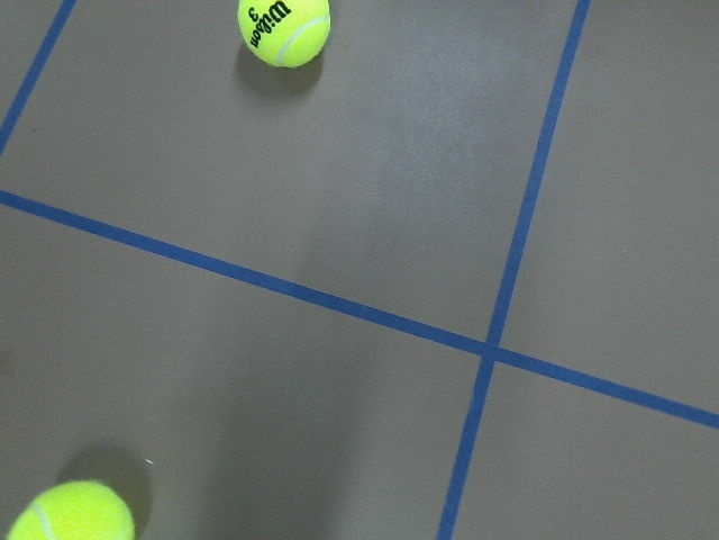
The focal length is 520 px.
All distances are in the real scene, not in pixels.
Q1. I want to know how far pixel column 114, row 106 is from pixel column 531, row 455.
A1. Around 16.1 inches.

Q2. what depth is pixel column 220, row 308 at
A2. Around 14.9 inches.

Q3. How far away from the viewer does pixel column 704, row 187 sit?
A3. Around 15.8 inches.

